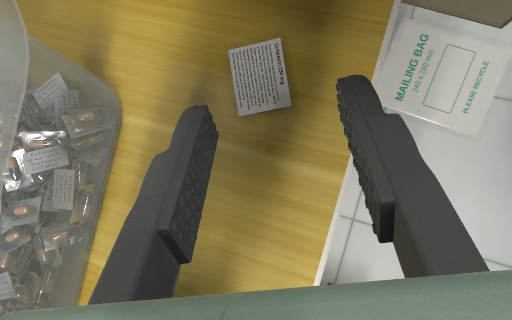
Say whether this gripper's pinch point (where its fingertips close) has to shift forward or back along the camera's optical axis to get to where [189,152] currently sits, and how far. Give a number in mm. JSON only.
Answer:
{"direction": "back", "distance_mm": 31}

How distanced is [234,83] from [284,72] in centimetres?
3.5

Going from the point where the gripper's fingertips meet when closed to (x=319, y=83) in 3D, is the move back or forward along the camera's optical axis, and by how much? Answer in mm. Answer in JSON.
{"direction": "forward", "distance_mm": 79}

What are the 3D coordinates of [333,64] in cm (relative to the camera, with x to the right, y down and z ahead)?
(5.0, -6.2, 20.9)

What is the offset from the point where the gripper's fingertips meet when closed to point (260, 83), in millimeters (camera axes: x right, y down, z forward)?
(-4, -25, 84)

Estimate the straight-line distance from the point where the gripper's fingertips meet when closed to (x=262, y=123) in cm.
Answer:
8.5

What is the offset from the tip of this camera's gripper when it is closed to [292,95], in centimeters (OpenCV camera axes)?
(1.7, -1.7, 8.2)

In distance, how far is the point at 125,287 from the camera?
66 mm

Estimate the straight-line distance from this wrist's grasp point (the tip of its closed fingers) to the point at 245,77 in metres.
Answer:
0.092

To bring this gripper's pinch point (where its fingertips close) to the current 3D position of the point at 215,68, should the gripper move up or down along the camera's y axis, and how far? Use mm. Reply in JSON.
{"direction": "up", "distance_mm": 38}

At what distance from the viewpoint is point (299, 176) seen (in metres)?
0.212

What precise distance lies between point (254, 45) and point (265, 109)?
0.044 meters

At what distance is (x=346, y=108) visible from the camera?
0.101 metres

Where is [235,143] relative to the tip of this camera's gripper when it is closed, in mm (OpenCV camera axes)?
(-21, 15, 89)

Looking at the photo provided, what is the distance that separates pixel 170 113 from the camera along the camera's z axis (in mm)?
231

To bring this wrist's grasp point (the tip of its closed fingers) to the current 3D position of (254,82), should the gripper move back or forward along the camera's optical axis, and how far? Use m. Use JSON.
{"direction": "forward", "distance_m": 0.085}

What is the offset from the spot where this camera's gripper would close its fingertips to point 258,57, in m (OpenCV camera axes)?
(-0.006, -0.043, 0.084)

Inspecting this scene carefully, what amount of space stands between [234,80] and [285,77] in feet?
0.114

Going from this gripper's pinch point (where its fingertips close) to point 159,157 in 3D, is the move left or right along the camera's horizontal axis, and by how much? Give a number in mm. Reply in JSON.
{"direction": "left", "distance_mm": 38}

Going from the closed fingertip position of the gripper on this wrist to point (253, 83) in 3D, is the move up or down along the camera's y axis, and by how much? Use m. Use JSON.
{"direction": "up", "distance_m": 0.025}
